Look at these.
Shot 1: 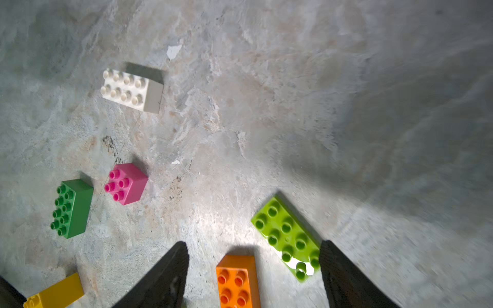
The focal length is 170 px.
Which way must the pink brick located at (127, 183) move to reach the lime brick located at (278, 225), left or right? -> Right
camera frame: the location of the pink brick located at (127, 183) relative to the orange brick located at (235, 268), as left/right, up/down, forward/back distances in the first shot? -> Left: 12.3 cm; up: 6.8 cm; forward: 3.2 cm
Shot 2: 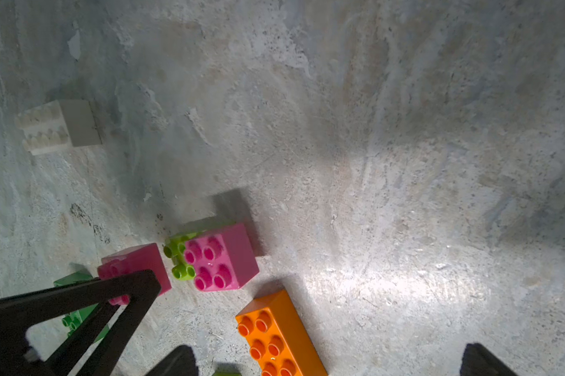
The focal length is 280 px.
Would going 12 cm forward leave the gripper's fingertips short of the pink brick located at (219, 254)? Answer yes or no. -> No
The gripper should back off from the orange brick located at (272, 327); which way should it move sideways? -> Right
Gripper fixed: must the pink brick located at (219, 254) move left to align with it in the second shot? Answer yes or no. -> No
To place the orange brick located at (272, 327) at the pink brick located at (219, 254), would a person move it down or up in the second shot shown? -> Up
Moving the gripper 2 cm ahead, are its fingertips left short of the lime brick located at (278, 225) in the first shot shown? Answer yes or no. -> Yes
